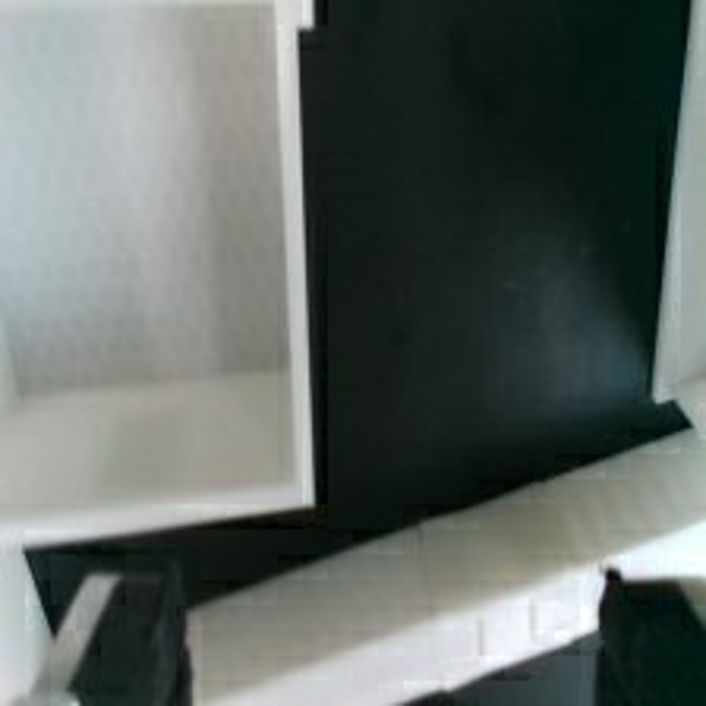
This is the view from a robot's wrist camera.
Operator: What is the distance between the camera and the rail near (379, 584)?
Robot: That's 197 mm.
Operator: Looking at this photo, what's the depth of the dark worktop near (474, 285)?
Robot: 181 mm from the camera.
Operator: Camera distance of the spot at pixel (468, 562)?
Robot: The spot at pixel (468, 562) sits about 195 mm away.
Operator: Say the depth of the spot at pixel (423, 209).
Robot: I'd say 172 mm.
